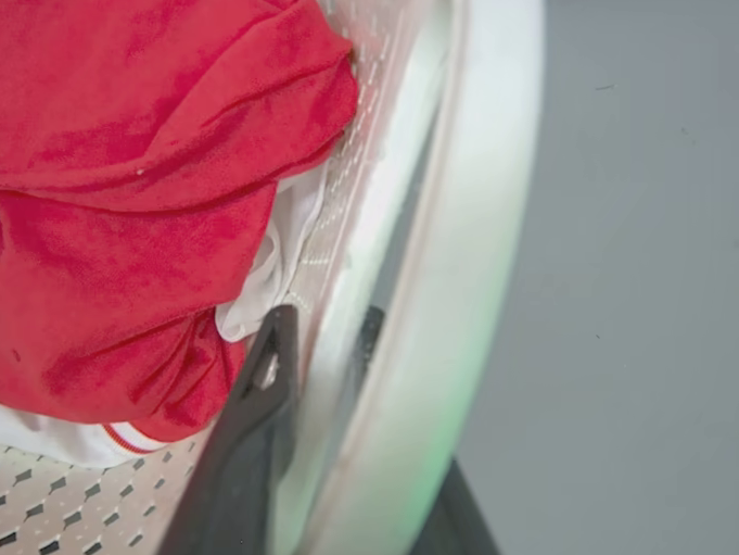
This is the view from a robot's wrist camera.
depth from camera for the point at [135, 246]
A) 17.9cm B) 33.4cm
A
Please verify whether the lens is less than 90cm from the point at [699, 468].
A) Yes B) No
A
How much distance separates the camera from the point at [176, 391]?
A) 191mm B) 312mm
A
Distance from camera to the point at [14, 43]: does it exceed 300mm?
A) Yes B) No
B
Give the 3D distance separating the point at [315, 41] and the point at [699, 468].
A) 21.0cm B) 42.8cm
B
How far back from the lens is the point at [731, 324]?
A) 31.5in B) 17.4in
B
